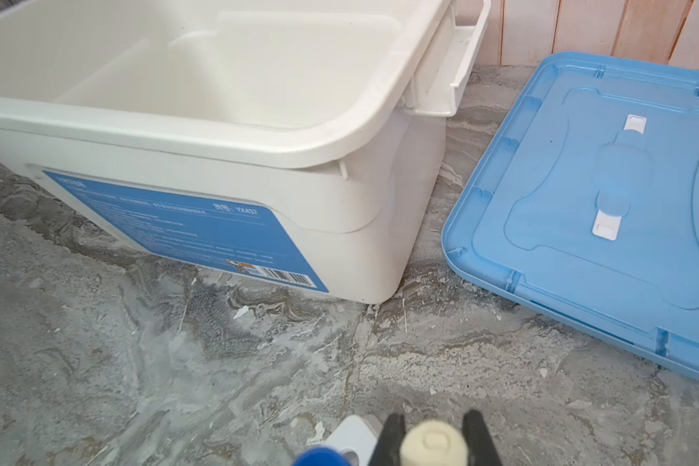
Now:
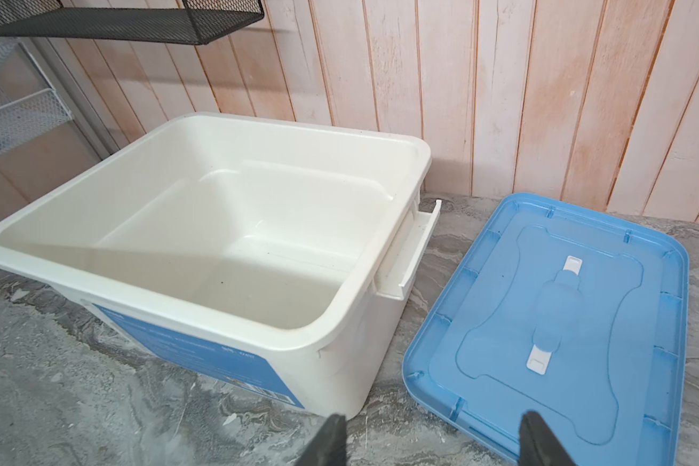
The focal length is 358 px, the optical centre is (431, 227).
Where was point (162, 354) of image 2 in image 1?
[150, 243]
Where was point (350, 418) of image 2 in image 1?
[383, 302]
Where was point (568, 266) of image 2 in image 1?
[629, 126]
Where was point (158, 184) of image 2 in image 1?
[115, 41]
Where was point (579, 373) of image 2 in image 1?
[658, 237]
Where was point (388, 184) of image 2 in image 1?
[408, 18]
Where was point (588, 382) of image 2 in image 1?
[670, 246]
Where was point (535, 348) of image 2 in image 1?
[601, 213]
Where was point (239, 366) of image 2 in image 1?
[241, 235]
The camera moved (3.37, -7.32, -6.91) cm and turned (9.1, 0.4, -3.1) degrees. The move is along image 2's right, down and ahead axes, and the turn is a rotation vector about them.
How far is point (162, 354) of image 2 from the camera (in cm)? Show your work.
In image 1: (150, 243)
Lens distortion: small, but non-square pixels can throw off triangulation
Depth by eye ≈ 35.5 cm
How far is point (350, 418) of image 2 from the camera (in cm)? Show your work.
In image 1: (383, 302)
Lens distortion: small, but non-square pixels can throw off triangulation
Depth by eye ≈ 33.1 cm
